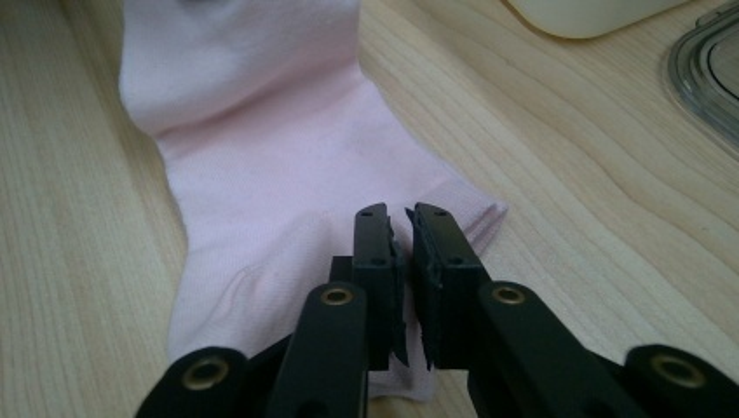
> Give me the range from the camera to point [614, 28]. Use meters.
Around 0.156 meters.
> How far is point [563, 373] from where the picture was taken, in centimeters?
Around 4.8 centimeters.
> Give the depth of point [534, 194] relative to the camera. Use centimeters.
Around 13.1 centimeters.
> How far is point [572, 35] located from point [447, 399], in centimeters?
Around 15.0 centimeters.
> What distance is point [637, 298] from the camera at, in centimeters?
Around 11.5 centimeters.
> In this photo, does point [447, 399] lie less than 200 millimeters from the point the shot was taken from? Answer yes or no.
Yes.
